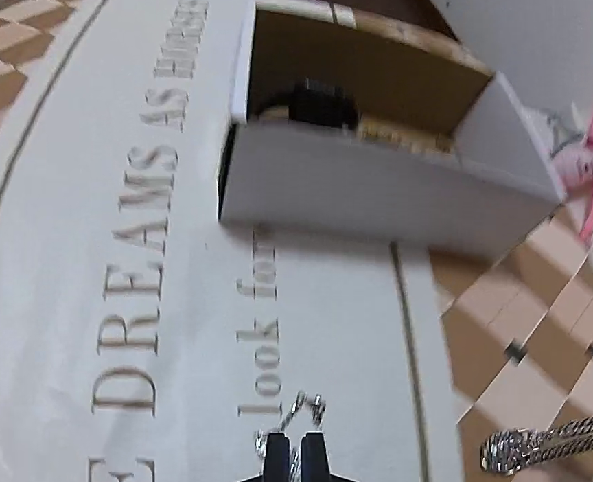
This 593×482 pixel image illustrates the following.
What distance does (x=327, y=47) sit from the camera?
0.820 feet

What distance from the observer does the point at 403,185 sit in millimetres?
192

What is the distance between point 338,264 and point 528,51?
1180mm

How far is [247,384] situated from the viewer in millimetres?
172

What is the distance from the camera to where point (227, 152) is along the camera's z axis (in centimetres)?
17.2

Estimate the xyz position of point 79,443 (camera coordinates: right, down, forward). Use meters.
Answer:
(-0.089, 0.077, 0.139)

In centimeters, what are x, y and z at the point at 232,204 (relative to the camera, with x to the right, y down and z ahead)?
(-3.1, -1.8, 20.2)

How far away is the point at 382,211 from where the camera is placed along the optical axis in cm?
21.1

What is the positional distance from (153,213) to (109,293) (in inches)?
1.94

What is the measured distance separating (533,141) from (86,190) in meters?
0.256

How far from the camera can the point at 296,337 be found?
0.190 m

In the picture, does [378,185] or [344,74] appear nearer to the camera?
[378,185]

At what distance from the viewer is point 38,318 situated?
0.163 m

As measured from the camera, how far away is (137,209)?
0.207 meters

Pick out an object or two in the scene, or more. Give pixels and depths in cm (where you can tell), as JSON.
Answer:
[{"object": "white box", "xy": [377, 198], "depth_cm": 20.1}, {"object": "thick chain", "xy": [542, 443]}]

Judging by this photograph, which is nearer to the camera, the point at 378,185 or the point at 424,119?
the point at 378,185

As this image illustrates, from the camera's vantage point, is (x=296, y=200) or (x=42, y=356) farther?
(x=296, y=200)

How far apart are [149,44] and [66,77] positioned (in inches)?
2.79
